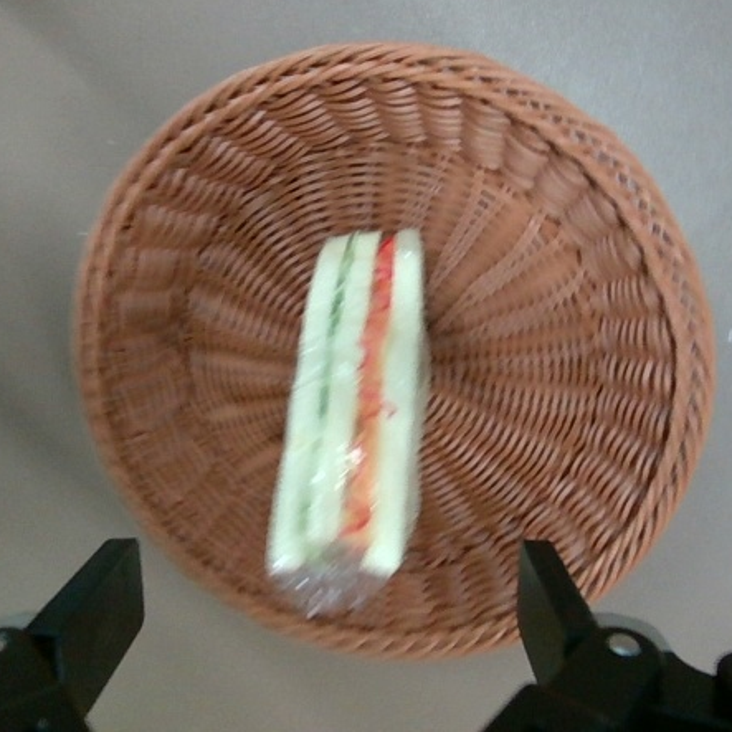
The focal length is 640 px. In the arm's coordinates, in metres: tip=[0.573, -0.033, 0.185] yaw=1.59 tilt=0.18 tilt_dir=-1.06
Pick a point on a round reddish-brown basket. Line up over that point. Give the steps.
Round reddish-brown basket: pixel (570, 326)
Going straight down, the gripper lands at: (386, 423)
Gap right in the image ≈ 0.078 m
Gap up in the image ≈ 0.021 m
Image right, in the arm's axes = (cos(yaw), sin(yaw)) = (cos(1.59), sin(1.59)) = (-0.019, 1.000)
Image up, in the arm's axes = (-sin(yaw), cos(yaw)) = (-1.000, -0.019)
Move = gap right × image right + gap up × image up = 0.078 × (-0.019, 1.000) + 0.021 × (-1.000, -0.019) = (-0.022, 0.078) m
Goal = tip + move = (0.573, -0.033) + (-0.022, 0.078) = (0.551, 0.045) m
Length of the move = √((-0.022)² + 0.078²) = 0.081 m
Already lined up (within 0.02 m)? 0.081 ≥ 0.02, so no
